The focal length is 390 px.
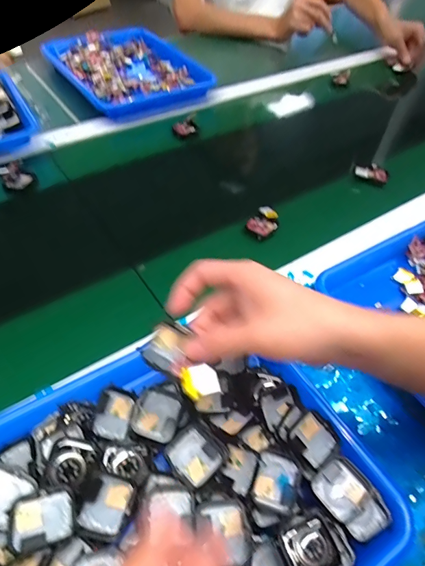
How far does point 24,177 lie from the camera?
557 millimetres

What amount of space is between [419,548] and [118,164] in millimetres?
649

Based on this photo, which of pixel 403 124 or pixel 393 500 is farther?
pixel 403 124

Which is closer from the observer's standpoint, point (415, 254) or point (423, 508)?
point (423, 508)

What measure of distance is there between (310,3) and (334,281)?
0.73 metres

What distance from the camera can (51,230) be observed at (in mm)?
714

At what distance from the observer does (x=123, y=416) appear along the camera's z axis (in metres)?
0.34

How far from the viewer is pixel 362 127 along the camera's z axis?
1223 millimetres

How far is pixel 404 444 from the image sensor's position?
0.36m

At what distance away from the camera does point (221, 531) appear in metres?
0.28

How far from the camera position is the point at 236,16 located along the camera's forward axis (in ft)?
3.00

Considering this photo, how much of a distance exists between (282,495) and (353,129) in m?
1.22

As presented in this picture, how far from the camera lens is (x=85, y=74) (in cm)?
74.5

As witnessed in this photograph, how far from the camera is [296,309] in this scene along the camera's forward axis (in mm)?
263

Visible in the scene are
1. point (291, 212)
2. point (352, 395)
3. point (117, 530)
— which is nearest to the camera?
point (117, 530)

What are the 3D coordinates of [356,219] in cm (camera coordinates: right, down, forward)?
(25.2, -11.1, 67.8)

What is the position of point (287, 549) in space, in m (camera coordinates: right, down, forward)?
(0.053, 0.187, 0.271)

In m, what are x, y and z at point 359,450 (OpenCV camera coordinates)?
(0.124, 0.142, 0.326)

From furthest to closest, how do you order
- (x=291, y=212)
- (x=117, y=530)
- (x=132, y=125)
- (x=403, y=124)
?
(x=403, y=124) > (x=291, y=212) > (x=132, y=125) > (x=117, y=530)

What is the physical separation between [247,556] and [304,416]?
11.4cm

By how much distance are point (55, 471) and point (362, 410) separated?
27.5 centimetres

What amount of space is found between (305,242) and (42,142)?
51.8 cm

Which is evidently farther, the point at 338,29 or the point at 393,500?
the point at 338,29
